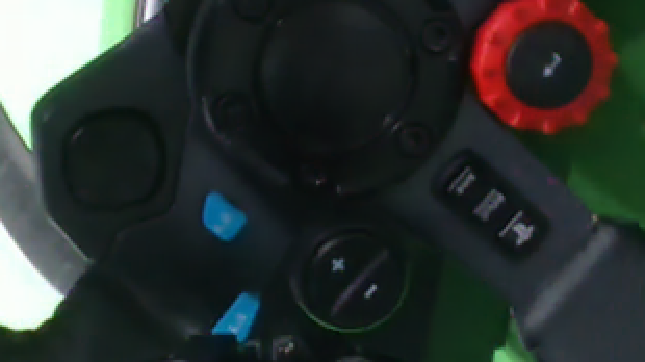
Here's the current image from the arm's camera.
Tell me if the red round button at column 544, row 55 would slide into a 5 cm opening without touching the sides. Write 1 for yes and 0 for no.
1
